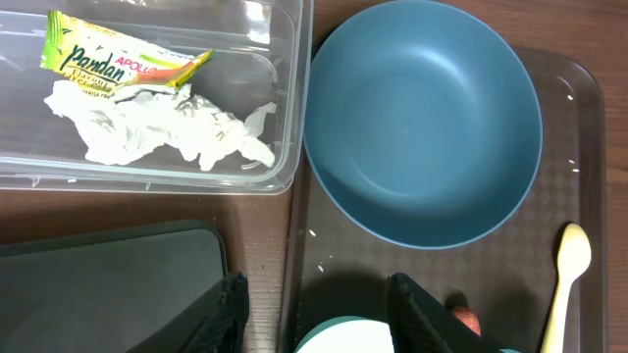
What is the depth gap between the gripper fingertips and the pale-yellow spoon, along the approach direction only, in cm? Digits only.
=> 17.1
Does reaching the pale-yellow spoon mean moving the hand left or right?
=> right
